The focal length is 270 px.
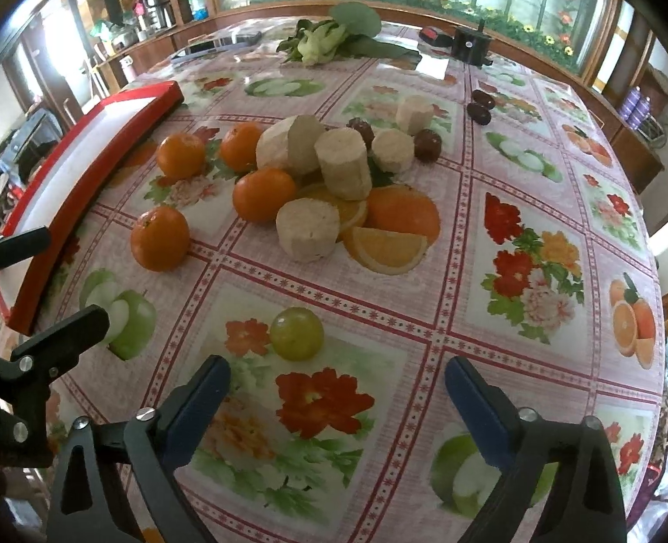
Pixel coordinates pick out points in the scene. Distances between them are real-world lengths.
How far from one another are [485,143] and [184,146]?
0.761ft

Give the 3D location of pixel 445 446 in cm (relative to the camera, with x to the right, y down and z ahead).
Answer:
(5.1, 7.9, 9.5)

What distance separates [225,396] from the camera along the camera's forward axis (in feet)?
0.349

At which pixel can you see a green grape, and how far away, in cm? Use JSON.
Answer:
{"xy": [297, 334], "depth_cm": 10.2}

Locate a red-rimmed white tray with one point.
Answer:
(116, 134)

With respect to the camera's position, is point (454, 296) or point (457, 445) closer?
point (457, 445)

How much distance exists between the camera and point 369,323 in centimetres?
12.2

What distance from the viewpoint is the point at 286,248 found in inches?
5.05

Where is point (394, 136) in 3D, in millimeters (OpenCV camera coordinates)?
(36, -82, 146)

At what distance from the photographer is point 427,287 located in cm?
12.9

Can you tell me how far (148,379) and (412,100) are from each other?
0.243m

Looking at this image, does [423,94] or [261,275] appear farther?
[423,94]

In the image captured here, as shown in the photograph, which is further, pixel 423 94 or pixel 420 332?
pixel 423 94

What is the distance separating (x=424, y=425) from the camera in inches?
3.97

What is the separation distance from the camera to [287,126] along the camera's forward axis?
0.419 feet

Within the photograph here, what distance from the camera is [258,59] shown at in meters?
0.270

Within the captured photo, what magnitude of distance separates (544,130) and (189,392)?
381 mm

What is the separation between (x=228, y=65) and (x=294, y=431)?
1.369 feet

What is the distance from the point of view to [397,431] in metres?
0.100
